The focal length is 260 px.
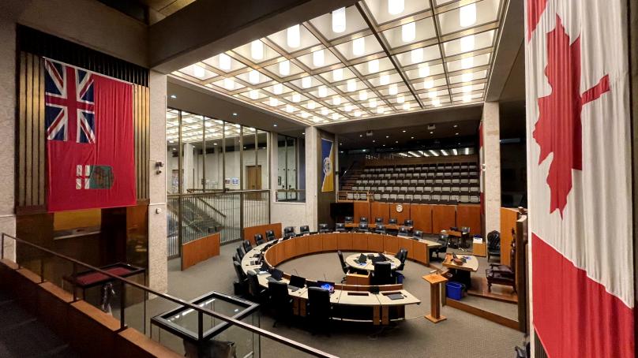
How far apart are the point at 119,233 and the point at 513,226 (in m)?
10.6

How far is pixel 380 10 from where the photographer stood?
17.0ft

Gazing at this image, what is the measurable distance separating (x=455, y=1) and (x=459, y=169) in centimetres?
1490

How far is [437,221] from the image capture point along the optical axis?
14156 mm

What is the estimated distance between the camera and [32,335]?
3.72m

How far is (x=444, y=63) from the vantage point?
724 cm

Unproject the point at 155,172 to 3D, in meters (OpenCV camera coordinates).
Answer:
(-4.14, -0.17, 6.68)

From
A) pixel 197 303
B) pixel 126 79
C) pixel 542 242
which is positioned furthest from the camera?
pixel 126 79

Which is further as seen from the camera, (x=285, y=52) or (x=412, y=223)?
(x=412, y=223)

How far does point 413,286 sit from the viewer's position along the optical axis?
25.7 feet

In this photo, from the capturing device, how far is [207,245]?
1044 centimetres

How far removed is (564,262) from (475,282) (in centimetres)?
690

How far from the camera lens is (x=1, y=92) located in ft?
14.8

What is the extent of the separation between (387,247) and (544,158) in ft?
31.2

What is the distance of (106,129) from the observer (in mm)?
5742

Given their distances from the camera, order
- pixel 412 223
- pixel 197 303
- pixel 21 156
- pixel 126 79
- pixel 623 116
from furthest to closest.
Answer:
pixel 412 223 > pixel 126 79 > pixel 21 156 > pixel 197 303 > pixel 623 116

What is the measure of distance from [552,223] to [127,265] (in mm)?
7120

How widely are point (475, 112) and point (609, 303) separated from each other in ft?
40.1

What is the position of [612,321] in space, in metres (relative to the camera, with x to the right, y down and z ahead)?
(1.44, 0.70, 1.29)

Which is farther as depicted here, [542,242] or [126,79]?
[126,79]

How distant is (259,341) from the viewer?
3648 mm

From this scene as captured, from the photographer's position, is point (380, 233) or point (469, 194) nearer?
point (380, 233)

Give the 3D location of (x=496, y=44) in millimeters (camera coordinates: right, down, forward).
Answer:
(4098, -3112, 6074)
